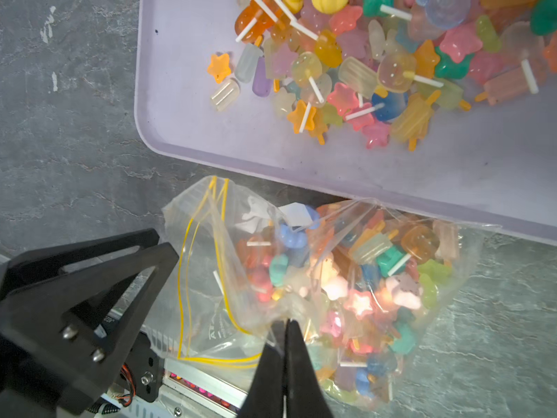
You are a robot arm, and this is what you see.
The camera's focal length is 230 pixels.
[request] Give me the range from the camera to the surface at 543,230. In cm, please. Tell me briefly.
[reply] The distance between the lens and the surface at 543,230 is 14.9 cm.
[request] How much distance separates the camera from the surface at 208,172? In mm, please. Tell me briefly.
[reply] Measured from the camera, the surface at 208,172 is 217 mm away.
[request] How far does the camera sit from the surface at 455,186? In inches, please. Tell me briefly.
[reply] Along the camera's viewing axis, the surface at 455,186 is 6.3 in out.
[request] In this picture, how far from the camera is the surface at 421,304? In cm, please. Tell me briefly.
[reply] The camera is separated from the surface at 421,304 by 16.3 cm.
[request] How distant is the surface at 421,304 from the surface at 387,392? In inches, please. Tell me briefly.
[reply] The surface at 387,392 and the surface at 421,304 sit about 3.0 in from each other.
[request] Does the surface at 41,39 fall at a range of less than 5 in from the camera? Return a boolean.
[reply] false
